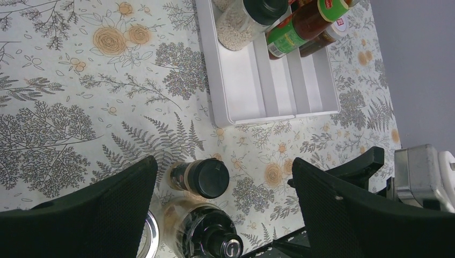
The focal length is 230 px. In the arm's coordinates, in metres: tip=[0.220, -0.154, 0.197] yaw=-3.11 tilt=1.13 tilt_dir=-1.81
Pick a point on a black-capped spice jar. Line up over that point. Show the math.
Black-capped spice jar: at (199, 177)
Going straight down, the gripper lands at: (156, 168)
Gap right in the picture ≈ 0.019 m
Gap up in the picture ≈ -0.012 m
Picture right, in the arm's axes = (cos(yaw), sin(yaw)) = (cos(-3.11), sin(-3.11)) = (-1.000, -0.032)
Picture up, in the arm's axes = (-sin(yaw), cos(yaw)) = (0.032, -1.000)
Move = gap right * picture right + gap up * picture up = 0.019 * (-1.000, -0.032) + (-0.012) * (0.032, -1.000) = (-0.019, 0.011) m
Target = tip + move = (0.220, -0.154) + (-0.019, 0.011) = (0.201, -0.143) m
Distance to move = sqrt((-0.019)^2 + 0.011^2) = 0.022 m
Lined up to begin with (within 0.02 m)? 0.022 >= 0.02, so no
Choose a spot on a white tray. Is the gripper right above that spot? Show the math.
White tray: at (264, 90)
Going straight down, the gripper lands at: (156, 168)
Gap right in the picture ≈ 0.178 m
Gap up in the picture ≈ 0.141 m
Picture right, in the arm's axes = (cos(yaw), sin(yaw)) = (cos(-3.11), sin(-3.11)) = (-1.000, -0.032)
Picture up, in the arm's axes = (-sin(yaw), cos(yaw)) = (0.032, -1.000)
Move = gap right * picture right + gap up * picture up = 0.178 * (-1.000, -0.032) + 0.141 * (0.032, -1.000) = (-0.173, -0.147) m
Target = tip + move = (0.220, -0.154) + (-0.173, -0.147) = (0.047, -0.301) m
Distance to move = sqrt((-0.173)^2 + (-0.147)^2) = 0.227 m
Lined up (within 0.02 m)? 0.227 >= 0.02, so no
